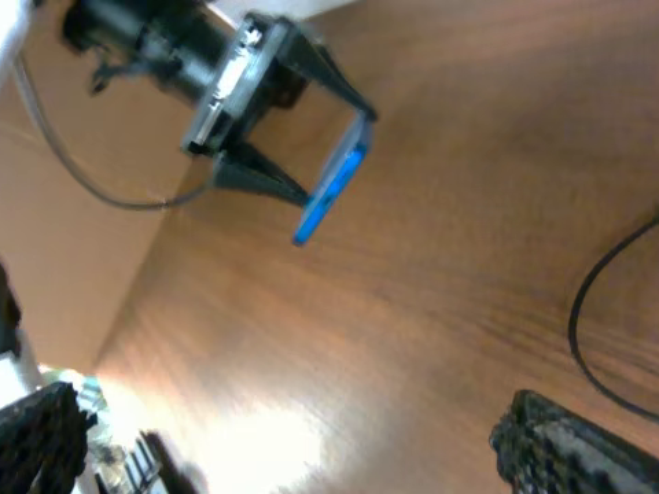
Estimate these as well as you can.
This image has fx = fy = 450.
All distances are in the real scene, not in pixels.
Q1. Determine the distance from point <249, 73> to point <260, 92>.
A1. roughly 5.1cm

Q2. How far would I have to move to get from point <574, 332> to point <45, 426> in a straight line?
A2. 31.9cm or so.

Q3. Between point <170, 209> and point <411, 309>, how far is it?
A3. Close to 66.2cm.

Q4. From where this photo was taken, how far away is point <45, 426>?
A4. It's about 7.9cm away.

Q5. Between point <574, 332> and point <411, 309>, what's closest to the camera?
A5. The closer one is point <574, 332>.

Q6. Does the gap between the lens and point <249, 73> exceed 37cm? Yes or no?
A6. no

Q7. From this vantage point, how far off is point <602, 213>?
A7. Close to 33.1cm.

